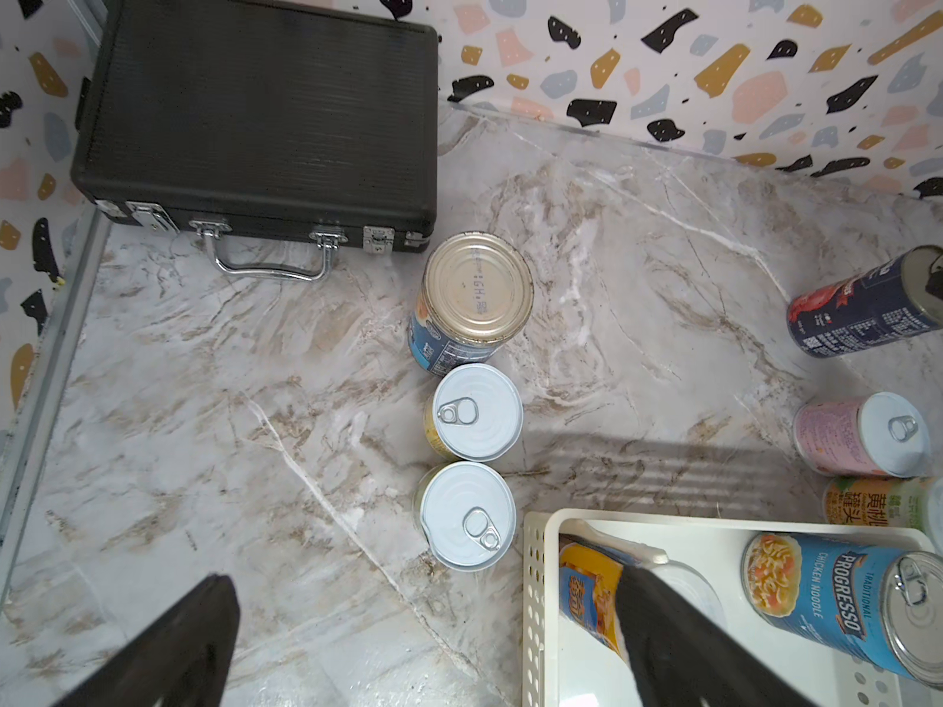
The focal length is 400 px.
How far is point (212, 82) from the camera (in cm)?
35.0
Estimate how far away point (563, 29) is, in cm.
39.8
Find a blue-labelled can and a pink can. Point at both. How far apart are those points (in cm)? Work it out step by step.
Blue-labelled can: at (880, 602), depth: about 28.0 cm
Pink can: at (864, 435), depth: about 36.7 cm
Difference in the image plane: about 12.8 cm
Depth difference = 36.7 - 28.0 = 8.7 cm
Total distance = sqrt(difference in the image plane^2 + depth difference^2) = sqrt(12.8^2 + 8.7^2) = 15.5 cm
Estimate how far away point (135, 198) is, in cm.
32.7
